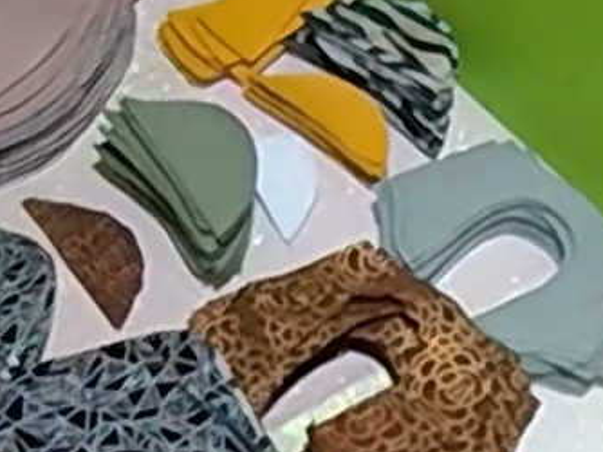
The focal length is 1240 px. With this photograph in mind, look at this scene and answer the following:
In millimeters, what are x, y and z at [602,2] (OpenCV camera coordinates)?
(165, -123, 704)

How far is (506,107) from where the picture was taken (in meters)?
0.81

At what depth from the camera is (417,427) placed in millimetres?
641

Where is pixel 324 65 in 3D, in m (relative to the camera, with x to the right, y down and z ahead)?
(0.015, -0.106, 0.824)

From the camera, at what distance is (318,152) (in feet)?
2.54

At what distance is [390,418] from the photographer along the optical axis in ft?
2.11

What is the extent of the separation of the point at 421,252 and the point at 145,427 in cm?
19.8

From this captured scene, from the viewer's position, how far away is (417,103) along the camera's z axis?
784 millimetres

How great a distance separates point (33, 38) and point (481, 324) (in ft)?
1.06

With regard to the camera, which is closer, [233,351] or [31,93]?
[233,351]

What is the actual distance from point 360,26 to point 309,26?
0.04m

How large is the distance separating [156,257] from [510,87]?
251 millimetres

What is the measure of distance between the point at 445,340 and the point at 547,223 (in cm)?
12.1

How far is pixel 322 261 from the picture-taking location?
2.289 ft

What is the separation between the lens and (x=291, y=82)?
81.6 cm

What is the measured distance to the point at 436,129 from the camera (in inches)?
31.17

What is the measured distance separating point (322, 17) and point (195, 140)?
145 millimetres

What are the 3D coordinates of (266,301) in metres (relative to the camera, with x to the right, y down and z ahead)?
(-0.020, 0.041, 0.684)

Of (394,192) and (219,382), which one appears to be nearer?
(219,382)

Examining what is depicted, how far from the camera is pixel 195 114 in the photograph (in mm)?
733

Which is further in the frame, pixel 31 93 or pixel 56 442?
pixel 31 93
